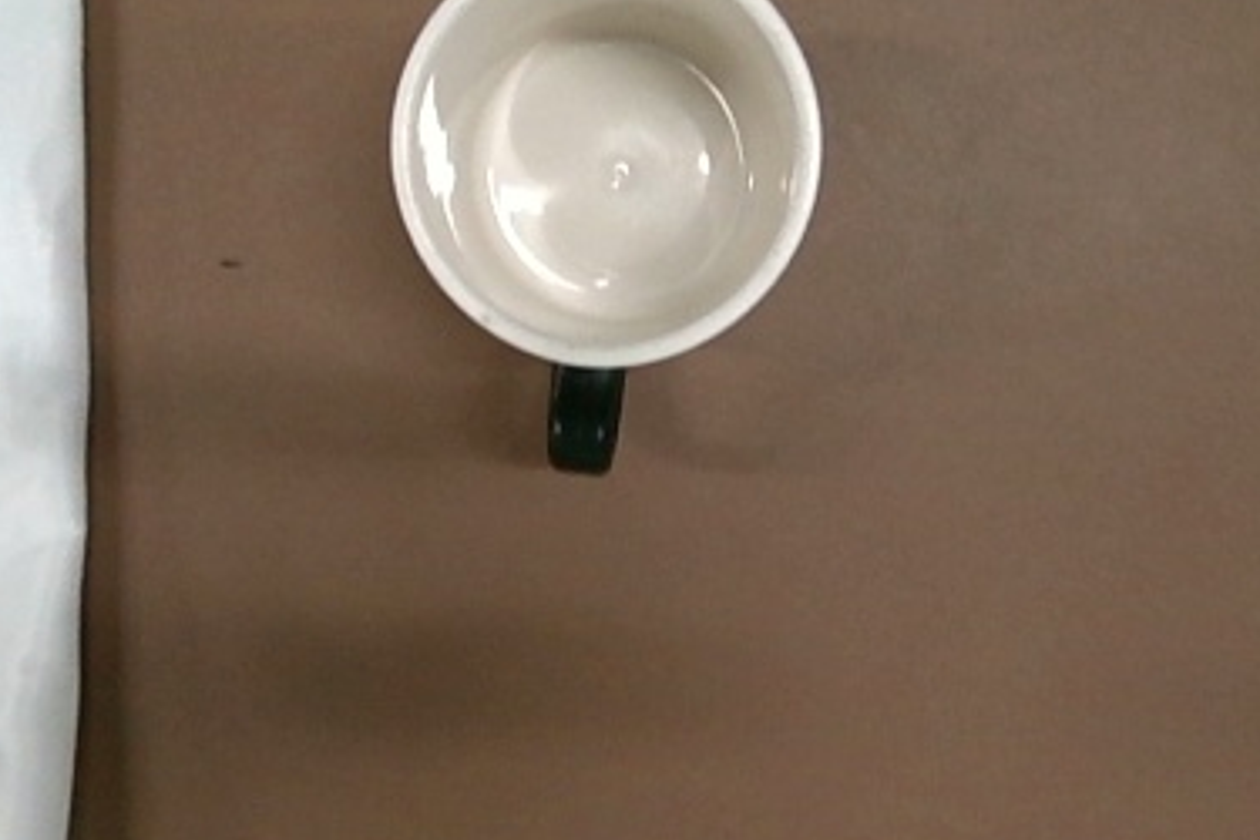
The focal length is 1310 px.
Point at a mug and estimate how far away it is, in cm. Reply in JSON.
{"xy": [603, 126], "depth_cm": 36.1}
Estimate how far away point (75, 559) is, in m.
0.385
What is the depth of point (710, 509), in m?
0.381
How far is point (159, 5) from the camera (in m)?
0.369
